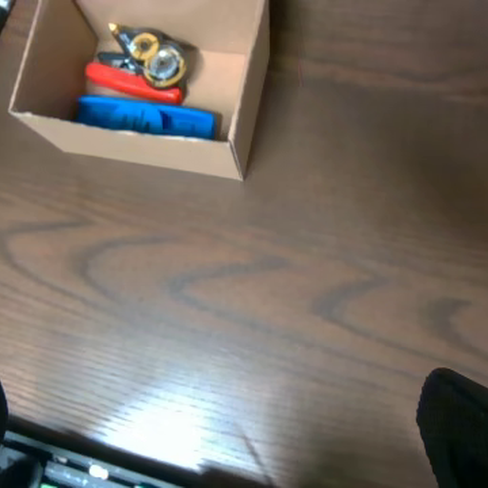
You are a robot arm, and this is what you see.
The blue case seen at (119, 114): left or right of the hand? left
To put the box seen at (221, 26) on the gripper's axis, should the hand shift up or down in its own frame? up
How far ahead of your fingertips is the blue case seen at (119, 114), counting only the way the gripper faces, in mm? 361 millimetres
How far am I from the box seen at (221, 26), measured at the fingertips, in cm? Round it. 39 centimetres
